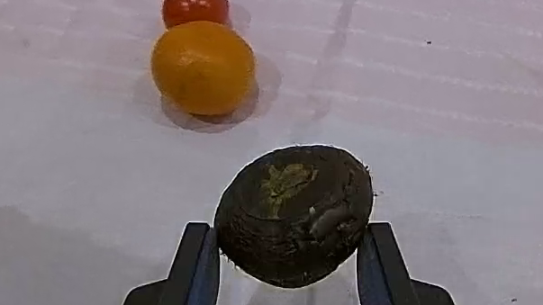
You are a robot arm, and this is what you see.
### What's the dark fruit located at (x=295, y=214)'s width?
The physical width of the dark fruit located at (x=295, y=214) comes out to 1.2 inches.

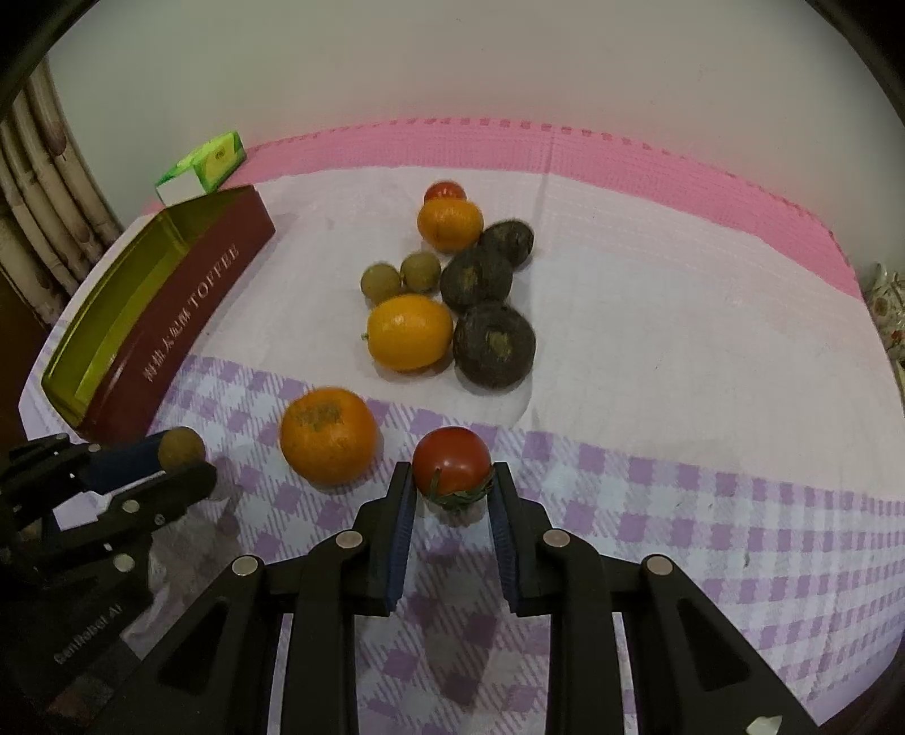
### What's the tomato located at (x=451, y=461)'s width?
The physical width of the tomato located at (x=451, y=461) comes out to 1.1 inches.

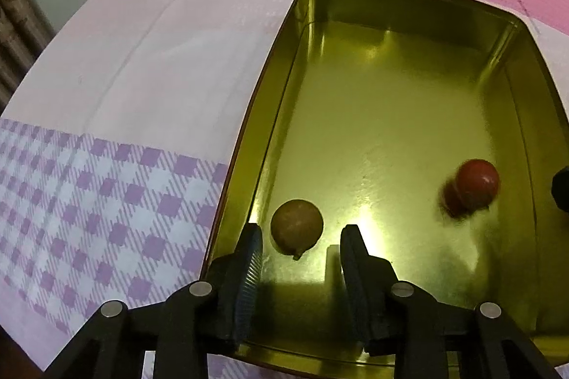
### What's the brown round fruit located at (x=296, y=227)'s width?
The physical width of the brown round fruit located at (x=296, y=227) comes out to 1.1 inches.

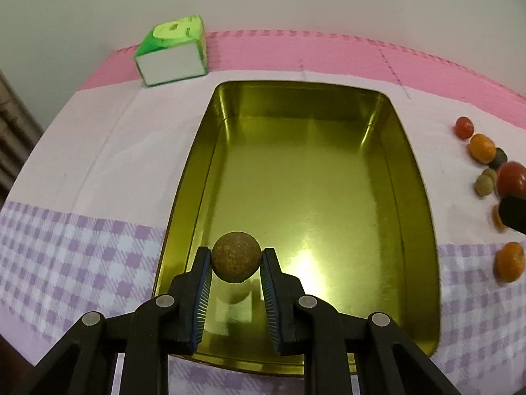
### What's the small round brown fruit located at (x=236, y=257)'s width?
The physical width of the small round brown fruit located at (x=236, y=257) comes out to 0.9 inches.

